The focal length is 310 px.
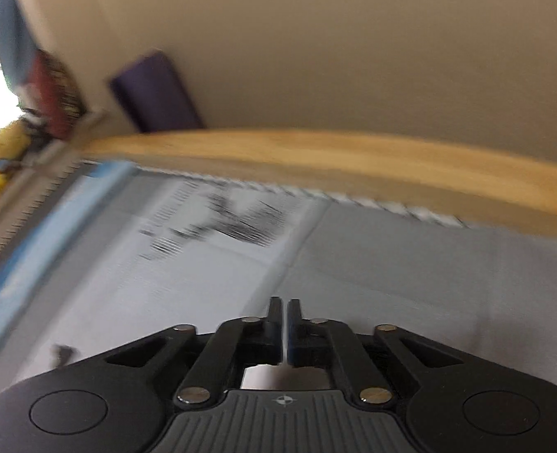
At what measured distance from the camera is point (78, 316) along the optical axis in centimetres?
38.4

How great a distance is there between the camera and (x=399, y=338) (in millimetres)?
82

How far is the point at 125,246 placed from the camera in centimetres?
46.5

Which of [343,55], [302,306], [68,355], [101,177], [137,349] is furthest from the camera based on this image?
[101,177]

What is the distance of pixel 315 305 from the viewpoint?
0.891 ft

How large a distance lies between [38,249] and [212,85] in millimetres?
713

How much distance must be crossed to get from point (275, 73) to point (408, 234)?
64.4 cm

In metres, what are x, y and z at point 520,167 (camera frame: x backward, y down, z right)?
(-0.239, -0.061, 0.244)

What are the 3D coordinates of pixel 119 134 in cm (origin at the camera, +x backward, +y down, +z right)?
(-110.4, -37.7, -64.9)

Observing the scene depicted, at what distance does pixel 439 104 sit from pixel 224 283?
560 mm

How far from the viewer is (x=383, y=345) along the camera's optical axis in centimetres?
8.1

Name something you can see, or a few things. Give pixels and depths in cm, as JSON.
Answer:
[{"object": "wood rail", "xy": [371, 159], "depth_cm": 32.8}]

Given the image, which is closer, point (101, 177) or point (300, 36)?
point (300, 36)

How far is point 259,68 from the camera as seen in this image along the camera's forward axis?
773 mm

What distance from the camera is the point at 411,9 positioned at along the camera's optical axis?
1.461 feet

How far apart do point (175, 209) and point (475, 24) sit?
0.627 metres

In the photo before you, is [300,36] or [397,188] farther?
[300,36]

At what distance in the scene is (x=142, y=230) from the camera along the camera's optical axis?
47.6 centimetres
